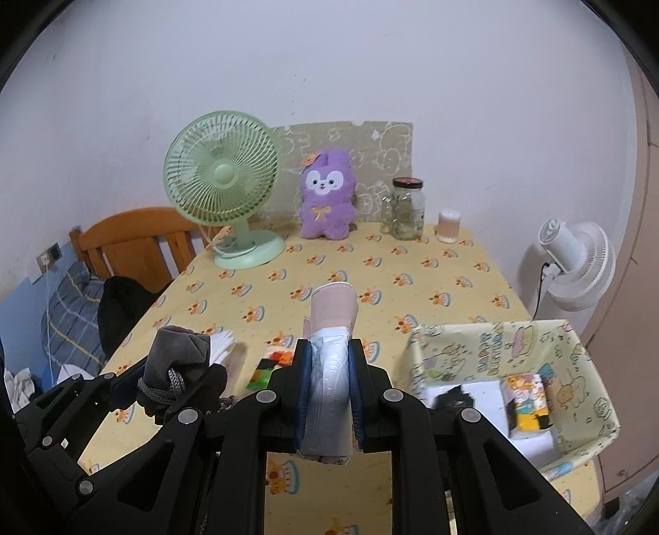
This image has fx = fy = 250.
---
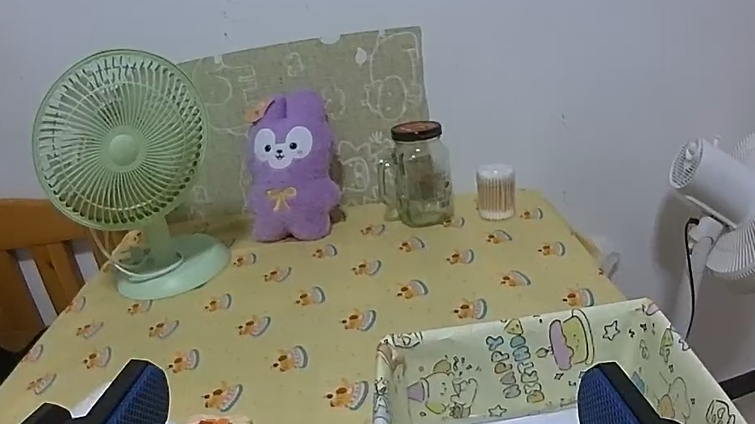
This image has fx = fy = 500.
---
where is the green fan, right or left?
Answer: Left.
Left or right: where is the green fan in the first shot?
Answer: Left.
